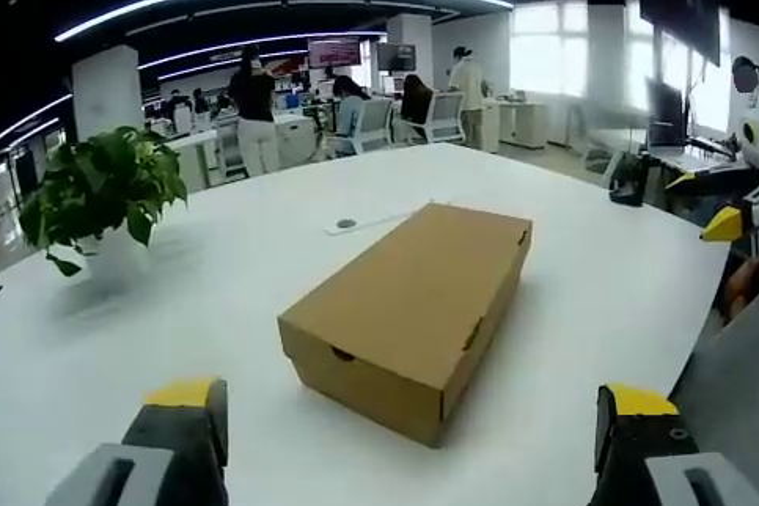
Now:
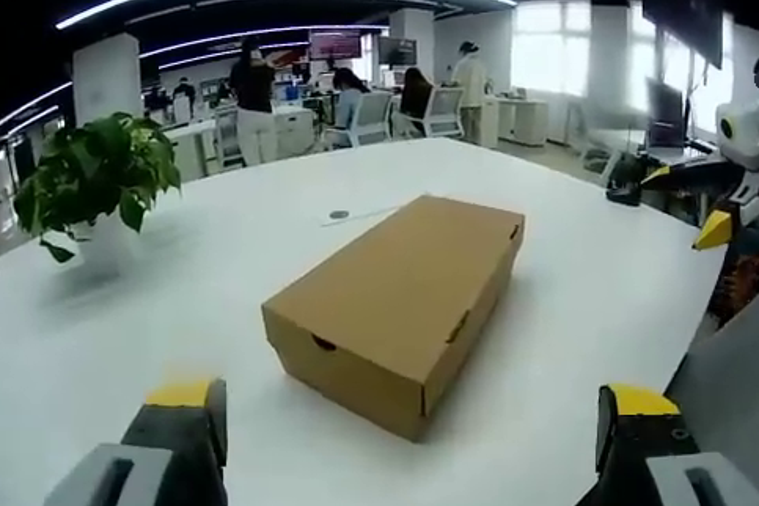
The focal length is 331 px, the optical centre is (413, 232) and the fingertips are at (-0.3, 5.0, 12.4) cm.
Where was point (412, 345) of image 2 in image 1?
[429, 353]
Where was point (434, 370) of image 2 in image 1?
[452, 377]
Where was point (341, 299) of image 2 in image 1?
[356, 309]
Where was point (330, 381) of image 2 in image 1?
[348, 390]
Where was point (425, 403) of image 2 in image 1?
[443, 409]
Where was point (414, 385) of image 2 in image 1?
[433, 392]
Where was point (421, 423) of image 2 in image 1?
[440, 429]
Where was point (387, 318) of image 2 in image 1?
[403, 327]
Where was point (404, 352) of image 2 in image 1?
[422, 360]
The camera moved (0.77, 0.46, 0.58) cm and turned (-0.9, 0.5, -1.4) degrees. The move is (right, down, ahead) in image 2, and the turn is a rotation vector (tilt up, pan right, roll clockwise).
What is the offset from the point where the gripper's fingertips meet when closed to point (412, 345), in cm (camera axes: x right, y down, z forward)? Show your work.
In image 1: (429, 353)
Lens distortion: small
Corrected for the turn = (429, 353) rotated by (0.9, -0.5, 1.4) degrees = (423, 347)
Shift in x = 423 - 412 = 11 px
Pixels from centre = 423 - 413 = 10 px
Depth = (focal length * move right - pixels from centre * move ahead) / shift = (331 * 0.77 - 10 * 0.58) / 11 = (254.87 - 5.8) / 11 = 249.07 / 11 = 22.6 cm
Right of the camera ≈ -0.1 cm
Down from the camera ≈ 8.0 cm
From the fingertips = (right, down, depth) - fingertips = (-0.1, 8.0, 22.6) - (-0.3, 5.0, 12.4) = (0.2, 3.0, 10.2) cm
Between the fingers? no
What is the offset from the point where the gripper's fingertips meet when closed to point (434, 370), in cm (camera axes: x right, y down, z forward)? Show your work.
In image 1: (452, 377)
Lens distortion: too large to triangulate
Depth ≈ 20.3 cm
Right of the camera ≈ 1.4 cm
Down from the camera ≈ 9.0 cm
From the fingertips = (right, down, depth) - fingertips = (1.4, 9.0, 20.3) - (-0.3, 5.0, 12.4) = (1.7, 4.0, 7.9) cm
Between the fingers? no
